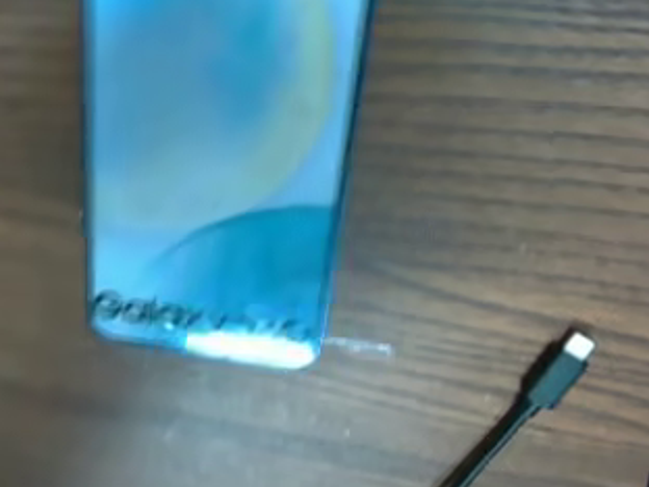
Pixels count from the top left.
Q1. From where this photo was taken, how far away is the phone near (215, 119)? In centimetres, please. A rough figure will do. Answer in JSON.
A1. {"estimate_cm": 18}

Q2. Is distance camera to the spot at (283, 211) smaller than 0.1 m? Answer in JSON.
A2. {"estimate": false}

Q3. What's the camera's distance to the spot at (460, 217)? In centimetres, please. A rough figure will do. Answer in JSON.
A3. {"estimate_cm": 21}

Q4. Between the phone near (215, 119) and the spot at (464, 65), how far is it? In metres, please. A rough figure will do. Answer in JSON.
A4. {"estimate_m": 0.07}

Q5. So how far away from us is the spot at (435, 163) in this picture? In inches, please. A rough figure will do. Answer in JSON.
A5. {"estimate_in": 8}

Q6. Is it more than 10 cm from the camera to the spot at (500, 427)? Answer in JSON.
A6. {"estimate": true}

